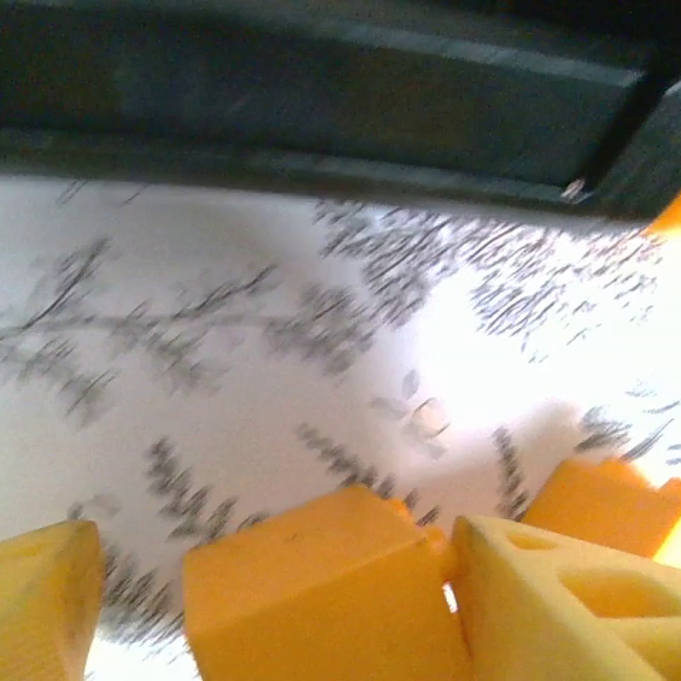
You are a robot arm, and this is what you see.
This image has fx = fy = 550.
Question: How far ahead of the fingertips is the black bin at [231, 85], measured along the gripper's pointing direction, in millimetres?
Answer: 9mm along the approach axis.

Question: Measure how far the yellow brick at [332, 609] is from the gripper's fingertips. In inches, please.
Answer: 0.6in.

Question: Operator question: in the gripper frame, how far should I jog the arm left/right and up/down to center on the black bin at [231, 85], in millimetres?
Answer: Go 6mm to the left and 70mm up.

